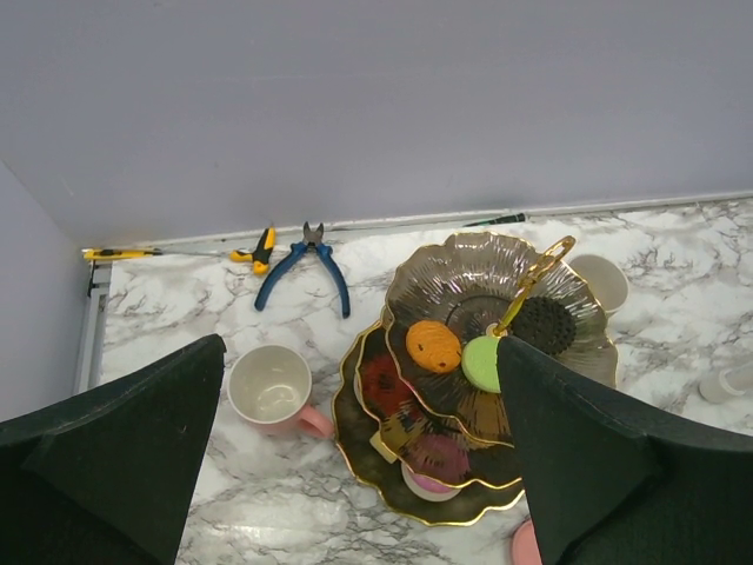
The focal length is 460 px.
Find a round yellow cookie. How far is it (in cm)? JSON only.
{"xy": [432, 346], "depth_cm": 32.6}
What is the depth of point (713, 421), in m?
0.581
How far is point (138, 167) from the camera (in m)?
0.538
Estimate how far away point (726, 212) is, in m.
0.761
